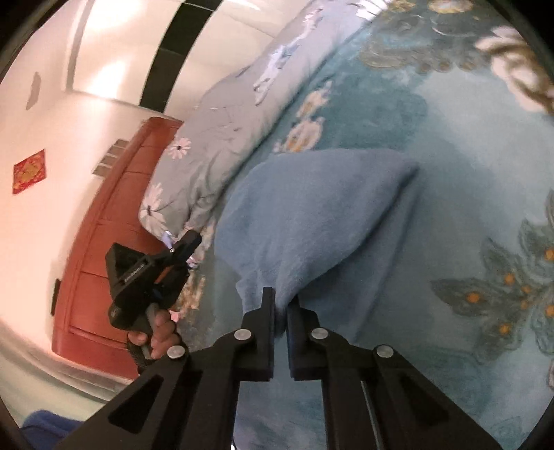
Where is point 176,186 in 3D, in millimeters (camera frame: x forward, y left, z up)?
(708, 369, 187)

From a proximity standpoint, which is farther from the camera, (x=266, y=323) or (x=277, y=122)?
(x=277, y=122)

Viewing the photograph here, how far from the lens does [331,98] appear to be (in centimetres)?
26.5

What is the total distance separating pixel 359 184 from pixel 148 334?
0.304 meters

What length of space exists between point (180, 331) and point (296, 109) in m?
0.763

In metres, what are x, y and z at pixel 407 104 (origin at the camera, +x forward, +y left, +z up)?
(0.143, -0.124, 0.126)

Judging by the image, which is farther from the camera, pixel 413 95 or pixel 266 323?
pixel 413 95

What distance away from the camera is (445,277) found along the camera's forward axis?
0.094m

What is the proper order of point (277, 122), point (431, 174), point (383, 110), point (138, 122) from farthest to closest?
point (138, 122) → point (277, 122) → point (383, 110) → point (431, 174)

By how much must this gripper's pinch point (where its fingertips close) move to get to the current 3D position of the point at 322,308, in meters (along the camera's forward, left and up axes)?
(0.041, -0.039, -0.025)

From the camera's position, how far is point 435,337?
0.285 feet

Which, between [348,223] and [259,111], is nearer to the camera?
[348,223]

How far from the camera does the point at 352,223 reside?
13.2 centimetres

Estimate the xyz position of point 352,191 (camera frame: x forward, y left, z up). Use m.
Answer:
(0.135, -0.052, 0.031)

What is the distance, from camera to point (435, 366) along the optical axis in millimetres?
79

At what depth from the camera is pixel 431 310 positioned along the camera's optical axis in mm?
96

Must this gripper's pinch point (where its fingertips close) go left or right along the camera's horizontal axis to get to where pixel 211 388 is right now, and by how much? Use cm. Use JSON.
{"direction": "left", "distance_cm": 2.0}

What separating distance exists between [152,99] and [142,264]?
2002 millimetres

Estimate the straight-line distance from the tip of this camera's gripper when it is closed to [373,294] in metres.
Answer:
0.068

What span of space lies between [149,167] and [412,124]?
134.3 cm

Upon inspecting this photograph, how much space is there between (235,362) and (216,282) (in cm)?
41.5

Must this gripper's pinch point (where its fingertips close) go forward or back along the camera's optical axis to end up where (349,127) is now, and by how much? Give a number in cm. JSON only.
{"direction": "forward", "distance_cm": 8.4}

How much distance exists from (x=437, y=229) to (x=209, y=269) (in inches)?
20.88

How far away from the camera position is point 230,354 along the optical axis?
65mm

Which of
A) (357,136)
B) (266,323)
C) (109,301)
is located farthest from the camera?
(109,301)

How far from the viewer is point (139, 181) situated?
100.6 cm

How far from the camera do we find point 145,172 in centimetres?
105.5
